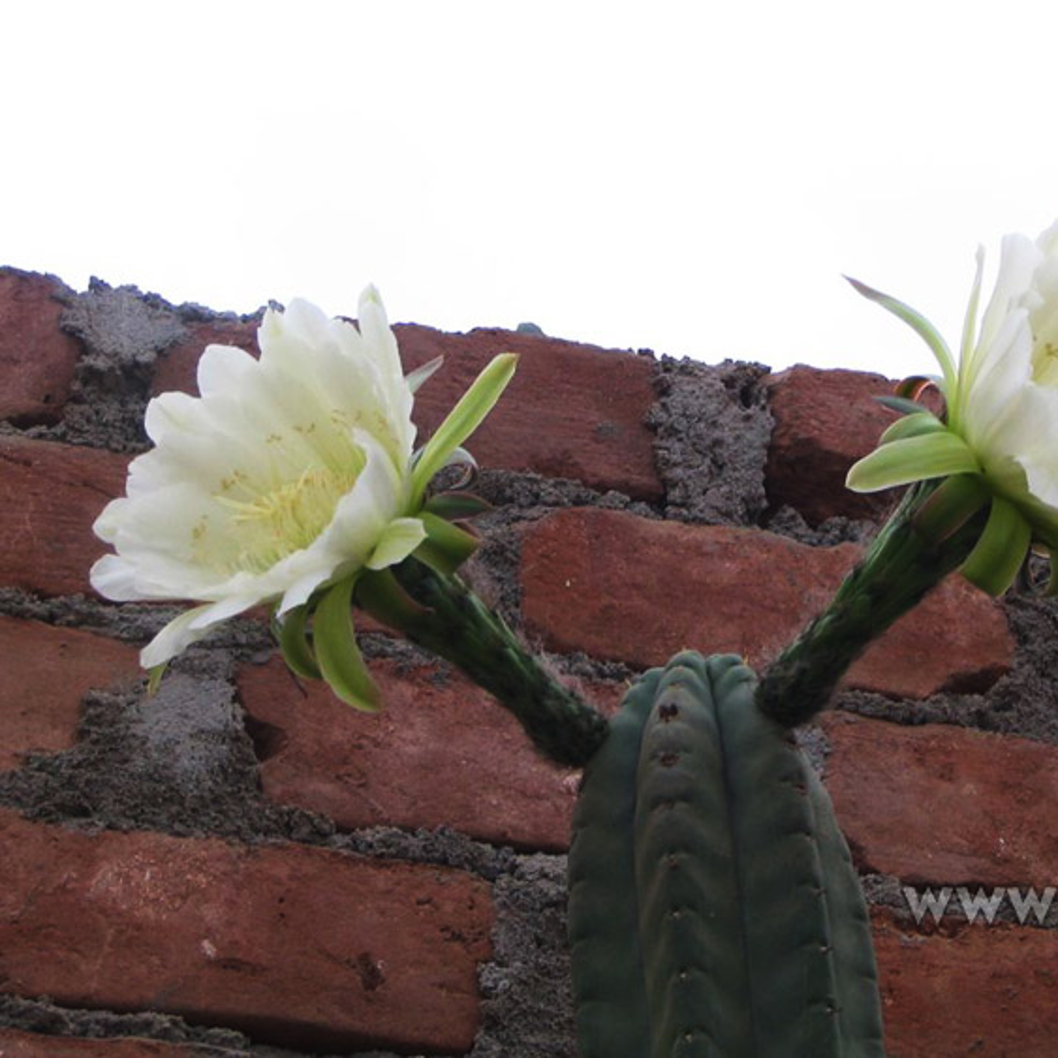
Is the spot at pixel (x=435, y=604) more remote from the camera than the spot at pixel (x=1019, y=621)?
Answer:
no
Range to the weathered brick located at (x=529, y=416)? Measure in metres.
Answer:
1.24 m
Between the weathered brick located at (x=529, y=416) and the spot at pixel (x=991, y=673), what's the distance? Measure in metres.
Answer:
0.26 m
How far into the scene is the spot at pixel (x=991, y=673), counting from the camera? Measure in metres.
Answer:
1.24 m
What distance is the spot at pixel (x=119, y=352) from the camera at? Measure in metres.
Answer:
1.20 m
